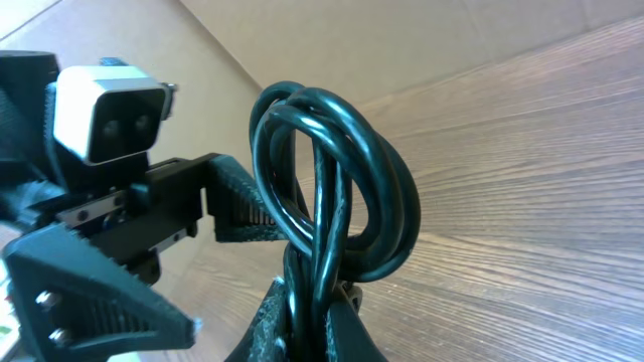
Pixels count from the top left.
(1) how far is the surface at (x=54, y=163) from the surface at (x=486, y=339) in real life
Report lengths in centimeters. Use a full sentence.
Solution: The Euclidean distance from the surface at (x=486, y=339) to the surface at (x=54, y=163) measures 38 centimetres.
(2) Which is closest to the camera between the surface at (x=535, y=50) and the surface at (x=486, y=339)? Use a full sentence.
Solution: Of the surface at (x=535, y=50) and the surface at (x=486, y=339), the lower depth value goes to the surface at (x=486, y=339).
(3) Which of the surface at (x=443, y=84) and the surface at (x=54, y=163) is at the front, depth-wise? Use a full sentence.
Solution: From the camera's viewpoint, the closer of the surface at (x=443, y=84) and the surface at (x=54, y=163) is the surface at (x=54, y=163).
